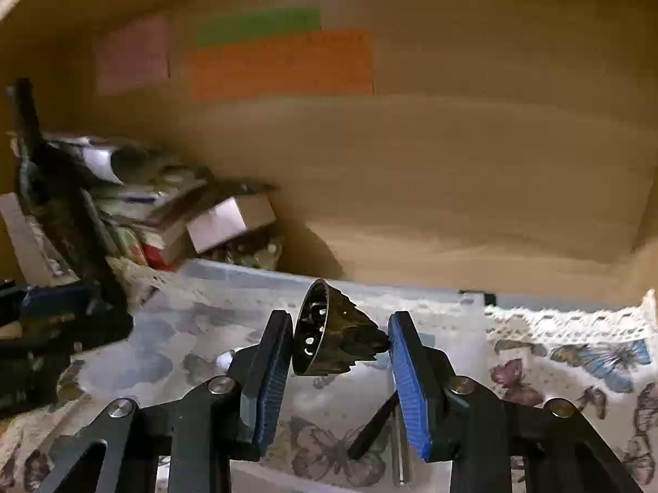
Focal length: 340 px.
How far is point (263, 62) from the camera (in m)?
0.305
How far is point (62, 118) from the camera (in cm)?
39.8
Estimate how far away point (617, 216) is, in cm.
27.8
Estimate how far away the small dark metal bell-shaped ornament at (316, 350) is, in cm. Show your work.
True size ~ 3.1 cm
Edge pixels: (295, 374), (357, 308)
Size in pixels = sqrt((357 - 295)**2 + (374 - 308)**2) = 91 px
Distance = focal length * true size / size in pixels = 340 * 3.1 / 91 = 11.6 cm
